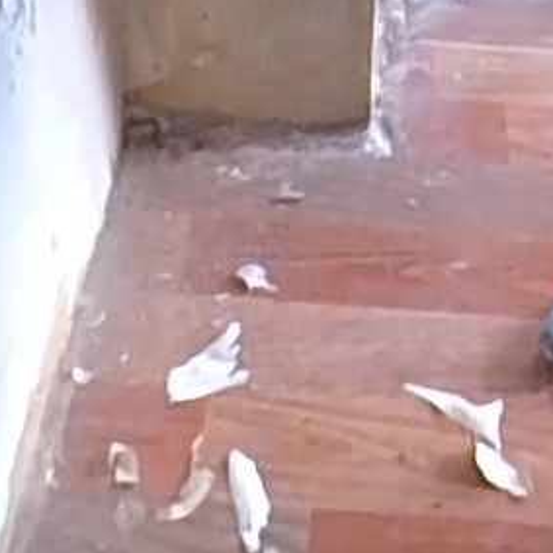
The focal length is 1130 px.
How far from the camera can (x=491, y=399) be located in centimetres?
56.0

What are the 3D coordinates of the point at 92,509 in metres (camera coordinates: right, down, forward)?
(-0.081, 0.102, 0.527)

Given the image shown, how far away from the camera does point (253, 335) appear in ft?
1.919

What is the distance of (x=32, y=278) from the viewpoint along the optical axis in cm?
52.6

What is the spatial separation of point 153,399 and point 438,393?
0.139 meters

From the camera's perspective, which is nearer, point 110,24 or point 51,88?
point 51,88

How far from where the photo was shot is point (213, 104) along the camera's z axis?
2.195 feet

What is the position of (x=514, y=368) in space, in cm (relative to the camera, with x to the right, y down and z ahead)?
(12.0, 4.6, 57.2)

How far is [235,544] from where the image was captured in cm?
51.4

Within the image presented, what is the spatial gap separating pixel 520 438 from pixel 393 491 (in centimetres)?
6.8

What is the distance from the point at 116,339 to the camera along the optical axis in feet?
1.926

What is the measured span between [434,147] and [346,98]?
6.2 centimetres

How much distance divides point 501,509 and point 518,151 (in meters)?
0.240

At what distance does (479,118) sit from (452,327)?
0.166m

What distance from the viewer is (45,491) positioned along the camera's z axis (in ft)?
1.743

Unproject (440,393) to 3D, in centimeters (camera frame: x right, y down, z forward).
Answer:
(8.1, 5.7, 56.1)

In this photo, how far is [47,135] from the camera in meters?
0.509

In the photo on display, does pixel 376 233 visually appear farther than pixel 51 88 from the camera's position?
Yes

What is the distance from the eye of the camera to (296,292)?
1.990 feet

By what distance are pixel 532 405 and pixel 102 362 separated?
0.214 metres
